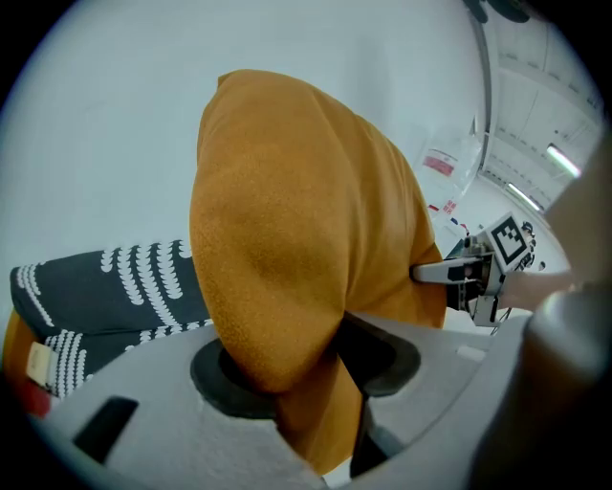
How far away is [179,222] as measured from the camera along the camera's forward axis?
0.310m

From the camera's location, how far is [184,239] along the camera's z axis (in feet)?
1.106

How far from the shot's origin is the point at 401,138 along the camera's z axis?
513 mm

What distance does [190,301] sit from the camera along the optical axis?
1.205 feet

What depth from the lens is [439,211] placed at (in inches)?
22.94

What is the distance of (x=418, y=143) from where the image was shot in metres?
0.578

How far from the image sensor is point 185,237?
340 mm

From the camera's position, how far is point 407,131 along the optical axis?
50.2cm

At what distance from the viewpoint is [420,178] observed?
2.132 feet
